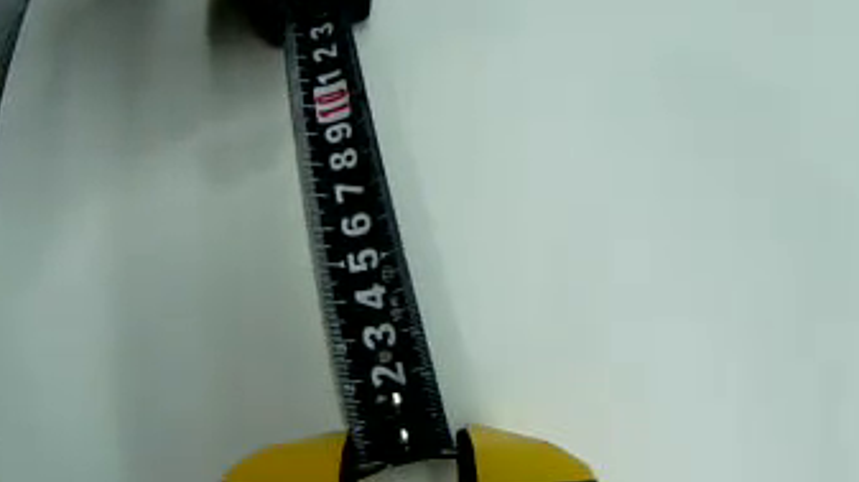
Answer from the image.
- Check whether the width of the tape measure is under 1 cm.
- No.
- Tell me the distance from the viewpoint to the tape measure. Roughly is fine.
- Around 11 cm.
